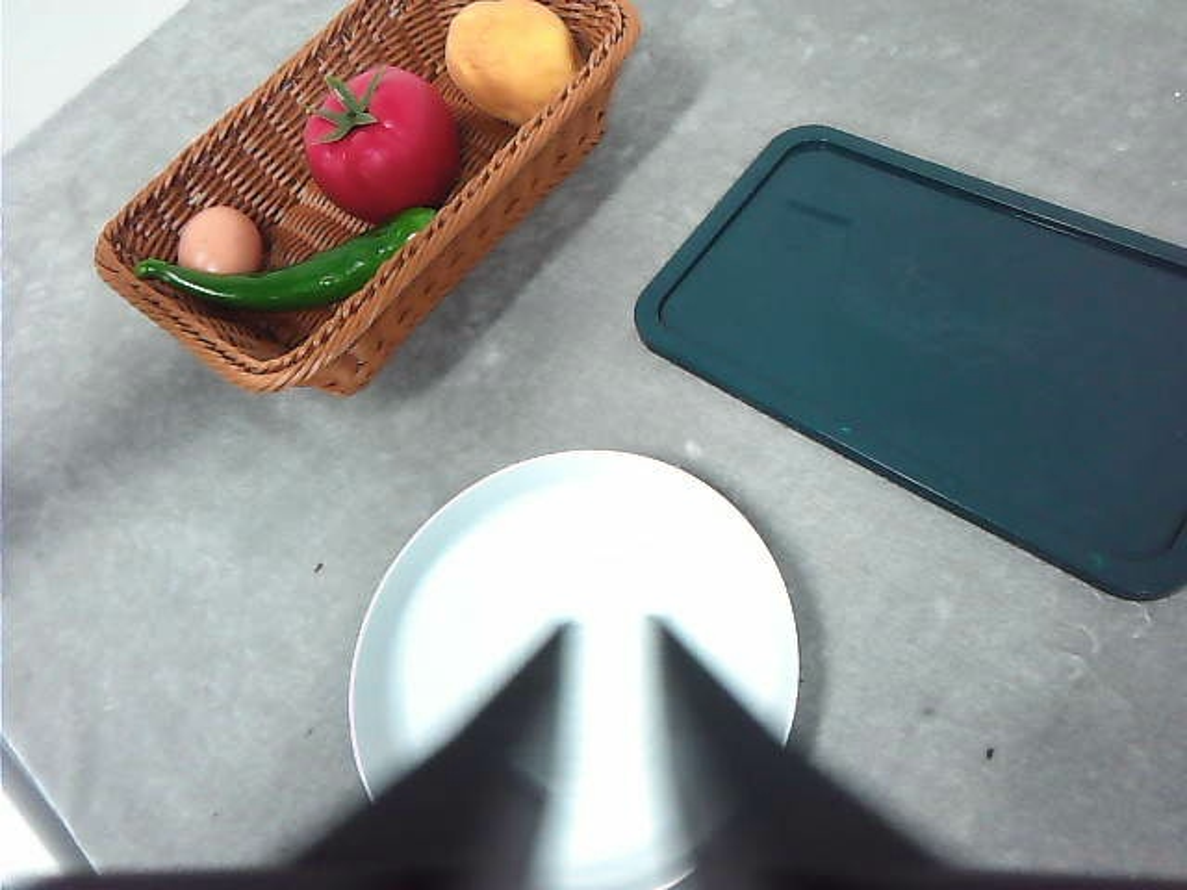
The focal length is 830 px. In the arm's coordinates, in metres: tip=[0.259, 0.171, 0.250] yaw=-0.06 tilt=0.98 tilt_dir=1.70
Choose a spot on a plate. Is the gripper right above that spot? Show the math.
Plate: at (577, 594)
Going straight down, the gripper lands at: (769, 857)
Gap right in the picture ≈ -0.071 m
Gap up in the picture ≈ 0.102 m
Picture right, in the arm's axes = (cos(yaw), sin(yaw)) = (cos(-0.06), sin(-0.06)) = (0.998, -0.060)
Picture up, in the arm's axes = (-sin(yaw), cos(yaw)) = (0.060, 0.998)
Move = gap right × picture right + gap up × picture up = -0.071 × (0.998, -0.060) + 0.102 × (0.060, 0.998) = (-0.065, 0.106) m
New position = tip + move = (0.259, 0.171) + (-0.065, 0.106) = (0.194, 0.277) m
Distance to move = √((-0.065)² + 0.106²) = 0.124 m
Lined up (within 0.02 m)? 0.124 ≥ 0.02, so no
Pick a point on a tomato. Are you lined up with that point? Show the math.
Tomato: at (384, 141)
Going straight down, the gripper lands at: (769, 857)
Gap right in the picture ≈ -0.156 m
Gap up in the picture ≈ 0.326 m
Picture right, in the arm's axes = (cos(yaw), sin(yaw)) = (cos(-0.06), sin(-0.06)) = (0.998, -0.060)
Picture up, in the arm's axes = (-sin(yaw), cos(yaw)) = (0.060, 0.998)
Move = gap right × picture right + gap up × picture up = -0.156 × (0.998, -0.060) + 0.326 × (0.060, 0.998) = (-0.136, 0.335) m
New position = tip + move = (0.259, 0.171) + (-0.136, 0.335) = (0.123, 0.506) m
Distance to move = √((-0.136)² + 0.335²) = 0.362 m
Lined up (within 0.02 m)? 0.362 ≥ 0.02, so no
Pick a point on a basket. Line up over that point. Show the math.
Basket: at (540, 177)
Going straight down, the gripper lands at: (769, 857)
Gap right in the picture ≈ -0.088 m
Gap up in the picture ≈ 0.336 m
Picture right, in the arm's axes = (cos(yaw), sin(yaw)) = (cos(-0.06), sin(-0.06)) = (0.998, -0.060)
Picture up, in the arm's axes = (-sin(yaw), cos(yaw)) = (0.060, 0.998)
Move = gap right × picture right + gap up × picture up = -0.088 × (0.998, -0.060) + 0.336 × (0.060, 0.998) = (-0.068, 0.341) m
New position = tip + move = (0.259, 0.171) + (-0.068, 0.341) = (0.191, 0.512) m
Distance to move = √((-0.068)² + 0.341²) = 0.348 m
Lined up to begin with (within 0.02 m)? 0.348 ≥ 0.02, so no
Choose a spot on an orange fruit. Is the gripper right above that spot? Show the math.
Orange fruit: at (505, 56)
Going straight down, the gripper lands at: (769, 857)
Gap right in the picture ≈ -0.095 m
Gap up in the picture ≈ 0.381 m
Picture right, in the arm's axes = (cos(yaw), sin(yaw)) = (cos(-0.06), sin(-0.06)) = (0.998, -0.060)
Picture up, in the arm's axes = (-sin(yaw), cos(yaw)) = (0.060, 0.998)
Move = gap right × picture right + gap up × picture up = -0.095 × (0.998, -0.060) + 0.381 × (0.060, 0.998) = (-0.072, 0.386) m
New position = tip + move = (0.259, 0.171) + (-0.072, 0.386) = (0.187, 0.557) m
Distance to move = √((-0.072)² + 0.386²) = 0.393 m
Lined up (within 0.02 m)? 0.393 ≥ 0.02, so no
